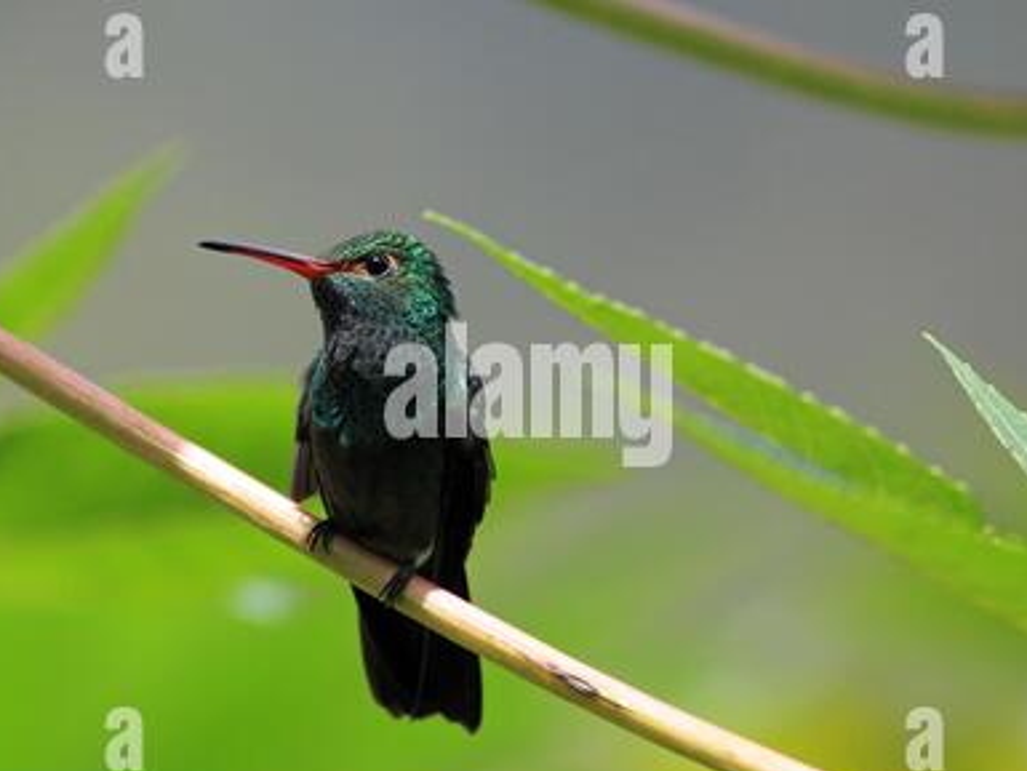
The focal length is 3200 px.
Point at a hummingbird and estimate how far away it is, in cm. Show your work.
Location: (382, 465)
Opposite edges: (350, 241), (436, 710)
Size in the image = sqrt((436 - 350)^2 + (710 - 241)^2) = 477 px
Real size ≈ 7.3 cm
Distance = focal length * real size / size in the image = 3200 * 7.3 / 477 = 49.0 cm
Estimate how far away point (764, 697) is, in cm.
46.5
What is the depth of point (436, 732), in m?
0.424
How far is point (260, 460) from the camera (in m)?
0.417
